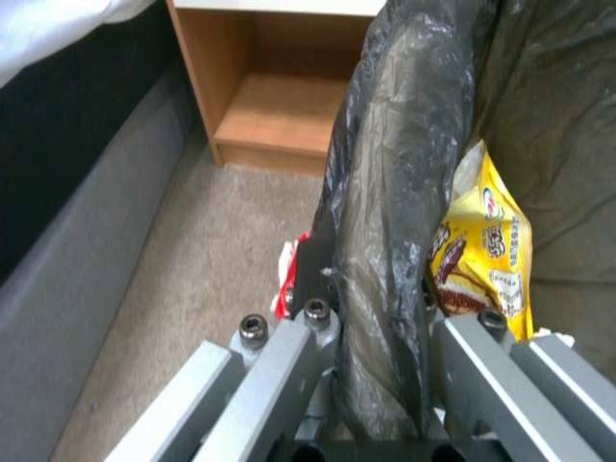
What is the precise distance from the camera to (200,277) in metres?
0.618

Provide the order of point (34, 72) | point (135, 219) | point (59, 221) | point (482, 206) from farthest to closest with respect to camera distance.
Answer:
point (135, 219)
point (59, 221)
point (34, 72)
point (482, 206)

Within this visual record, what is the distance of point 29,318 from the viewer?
415mm

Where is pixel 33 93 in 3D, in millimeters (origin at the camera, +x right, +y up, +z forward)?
(-331, 131, 381)

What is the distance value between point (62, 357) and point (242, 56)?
605 millimetres

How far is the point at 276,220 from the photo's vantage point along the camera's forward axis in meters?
0.671

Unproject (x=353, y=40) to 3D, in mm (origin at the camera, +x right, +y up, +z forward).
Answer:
(120, 387, 826)

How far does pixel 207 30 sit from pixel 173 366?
487 millimetres

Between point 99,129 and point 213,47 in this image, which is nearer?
point 99,129

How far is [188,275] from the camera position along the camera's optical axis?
2.047ft

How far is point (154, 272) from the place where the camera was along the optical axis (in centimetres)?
63.4

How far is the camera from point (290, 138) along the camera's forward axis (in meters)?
0.689

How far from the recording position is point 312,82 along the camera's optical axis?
0.782m

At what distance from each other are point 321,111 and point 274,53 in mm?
240

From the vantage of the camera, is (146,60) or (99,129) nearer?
(99,129)

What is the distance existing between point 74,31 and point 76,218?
19.5cm

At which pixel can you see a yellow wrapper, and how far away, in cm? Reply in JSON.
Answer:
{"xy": [488, 256], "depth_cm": 25.0}

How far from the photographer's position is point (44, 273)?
429 mm
